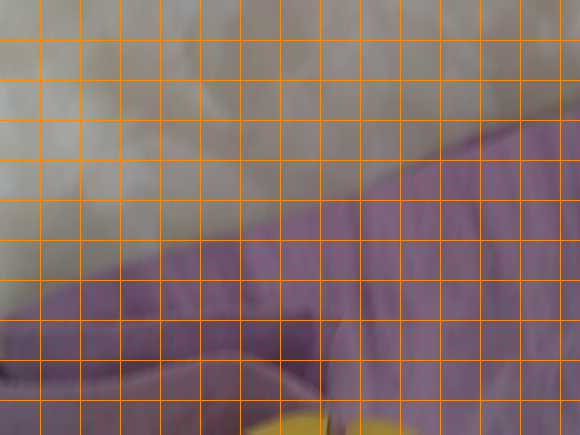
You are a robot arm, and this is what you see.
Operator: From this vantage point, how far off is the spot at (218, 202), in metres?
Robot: Estimated at 0.189 meters.
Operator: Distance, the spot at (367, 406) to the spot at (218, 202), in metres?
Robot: Around 0.066 meters, point to point.
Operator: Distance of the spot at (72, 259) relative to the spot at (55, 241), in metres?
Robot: ~0.006 meters
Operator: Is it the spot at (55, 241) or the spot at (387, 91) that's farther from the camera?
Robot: I think the spot at (387, 91).
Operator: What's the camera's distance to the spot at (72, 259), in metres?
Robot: It's 0.174 meters away.
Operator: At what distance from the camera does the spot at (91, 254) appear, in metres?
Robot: Estimated at 0.176 meters.
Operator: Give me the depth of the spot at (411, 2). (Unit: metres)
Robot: The camera is 0.218 meters from the spot at (411, 2).
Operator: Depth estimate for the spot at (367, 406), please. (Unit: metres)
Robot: About 0.191 meters from the camera.
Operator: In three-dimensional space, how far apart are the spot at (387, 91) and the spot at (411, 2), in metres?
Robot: roughly 0.030 meters
